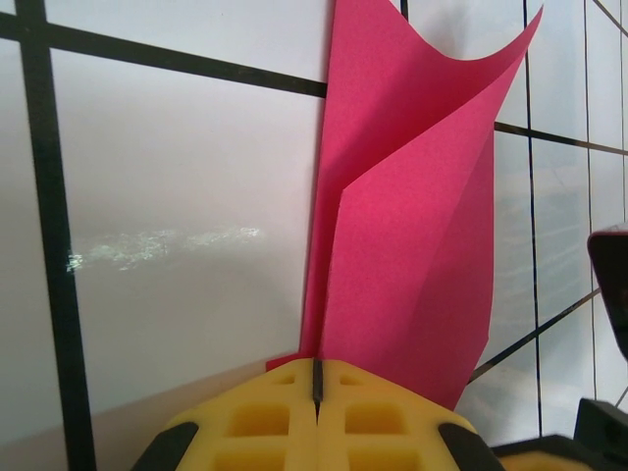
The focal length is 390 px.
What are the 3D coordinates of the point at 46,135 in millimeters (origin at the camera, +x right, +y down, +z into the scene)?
(-43, -16, 62)

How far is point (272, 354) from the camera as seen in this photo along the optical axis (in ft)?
0.298

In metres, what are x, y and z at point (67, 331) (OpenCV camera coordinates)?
(-0.041, 0.016, 0.064)

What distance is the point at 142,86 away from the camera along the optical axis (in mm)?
72

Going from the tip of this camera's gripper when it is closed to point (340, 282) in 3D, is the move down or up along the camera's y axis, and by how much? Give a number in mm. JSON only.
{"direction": "up", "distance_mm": 23}

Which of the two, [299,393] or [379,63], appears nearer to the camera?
[299,393]

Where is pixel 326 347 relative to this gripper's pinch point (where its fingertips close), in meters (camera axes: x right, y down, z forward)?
(0.002, -0.006, 0.004)

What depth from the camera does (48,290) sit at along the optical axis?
0.204 ft

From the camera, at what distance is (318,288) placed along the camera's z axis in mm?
100

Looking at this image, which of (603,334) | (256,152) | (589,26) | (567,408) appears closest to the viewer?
(256,152)

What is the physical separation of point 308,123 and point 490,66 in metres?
0.104

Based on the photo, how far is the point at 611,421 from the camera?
0.120 metres

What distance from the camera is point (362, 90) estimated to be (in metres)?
0.108

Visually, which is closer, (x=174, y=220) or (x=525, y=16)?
(x=174, y=220)

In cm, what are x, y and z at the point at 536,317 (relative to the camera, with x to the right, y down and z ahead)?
(11.4, 4.0, 19.5)

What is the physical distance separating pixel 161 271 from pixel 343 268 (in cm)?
4.6

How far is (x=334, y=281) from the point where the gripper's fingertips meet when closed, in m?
0.024

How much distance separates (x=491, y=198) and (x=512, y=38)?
8.0 centimetres

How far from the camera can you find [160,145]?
74 millimetres

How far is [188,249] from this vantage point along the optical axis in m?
0.078

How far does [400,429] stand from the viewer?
0.068m

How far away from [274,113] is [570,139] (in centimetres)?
21.8

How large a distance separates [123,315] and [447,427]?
5.9 cm

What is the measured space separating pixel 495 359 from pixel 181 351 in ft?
0.460

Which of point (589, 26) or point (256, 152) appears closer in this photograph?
point (256, 152)

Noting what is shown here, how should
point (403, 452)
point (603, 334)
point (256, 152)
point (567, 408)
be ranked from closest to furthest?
point (403, 452) → point (256, 152) → point (567, 408) → point (603, 334)

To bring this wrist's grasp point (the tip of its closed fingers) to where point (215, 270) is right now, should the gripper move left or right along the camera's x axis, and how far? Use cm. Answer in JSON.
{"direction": "left", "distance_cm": 2.2}
